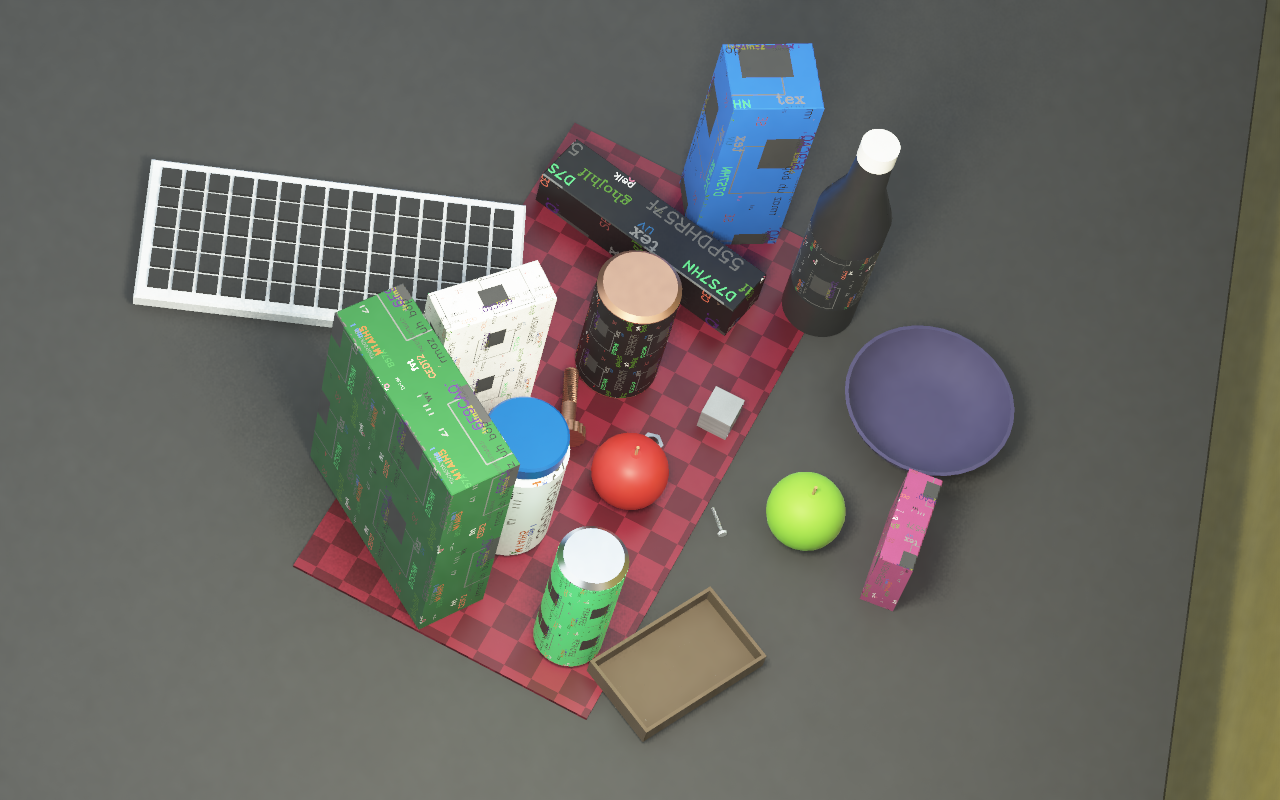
Along the camera's viewing axis, the box at pixel (412,455) is 2.51 metres out.
Along the camera's viewing axis, the spot at pixel (1139,398) is 2.87 metres out.
Along the camera's viewing axis, the bowl at pixel (929,400) is 2.83 metres out.
Along the camera's viewing axis, the spot at pixel (866,387) is 2.82 metres out.
Along the camera's viewing axis, the spot at pixel (209,441) is 2.71 metres out.
Along the camera's viewing axis, the spot at pixel (557,782) is 2.61 metres out.
The photo places the spot at pixel (37,429) at a depth of 2.69 metres.
